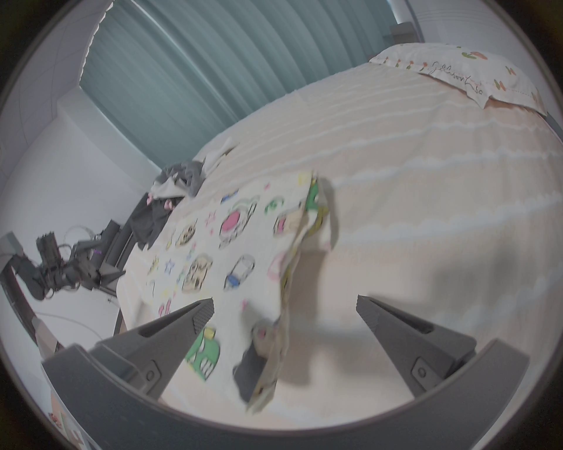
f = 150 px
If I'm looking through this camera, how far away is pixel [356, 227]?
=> Looking through the camera, pixel [356, 227] is about 13.0 centimeters away.
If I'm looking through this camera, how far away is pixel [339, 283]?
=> Looking through the camera, pixel [339, 283] is about 11.3 centimeters away.
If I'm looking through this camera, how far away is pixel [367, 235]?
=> Looking through the camera, pixel [367, 235] is about 12.2 centimeters away.
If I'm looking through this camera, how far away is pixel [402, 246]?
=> Looking through the camera, pixel [402, 246] is about 10.1 centimeters away.
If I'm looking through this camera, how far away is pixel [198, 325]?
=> Looking through the camera, pixel [198, 325] is about 6.8 centimeters away.
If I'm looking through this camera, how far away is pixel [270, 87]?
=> Looking through the camera, pixel [270, 87] is about 100.8 centimeters away.
